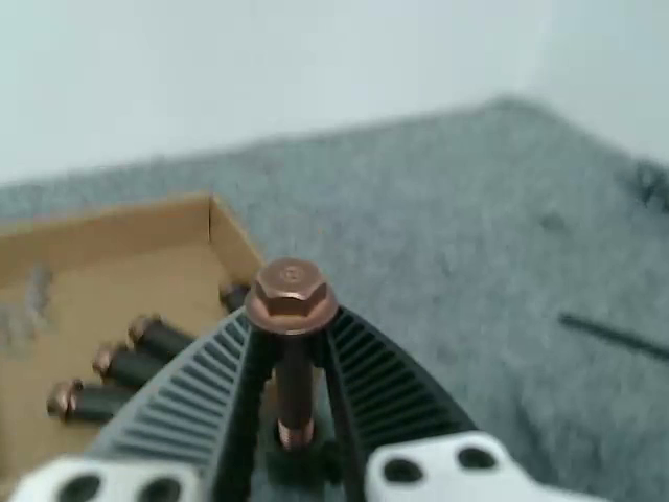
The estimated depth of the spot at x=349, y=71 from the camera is 52.9 cm.
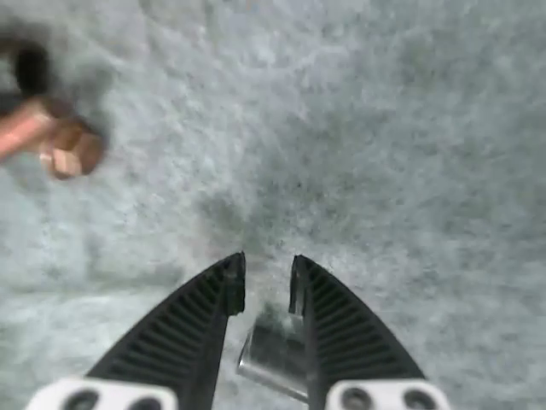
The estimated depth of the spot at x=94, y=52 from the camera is 12.5 cm.
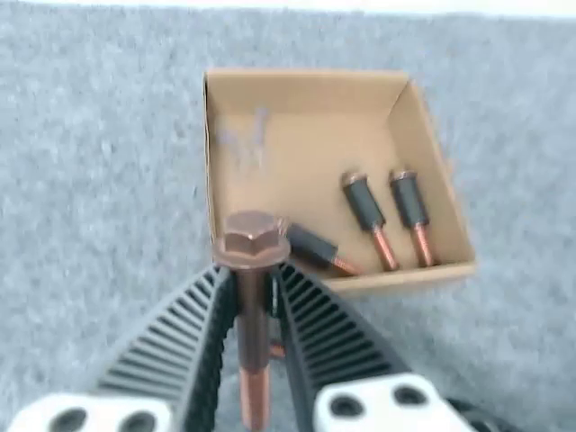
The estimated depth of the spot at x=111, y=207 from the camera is 27.3 cm.
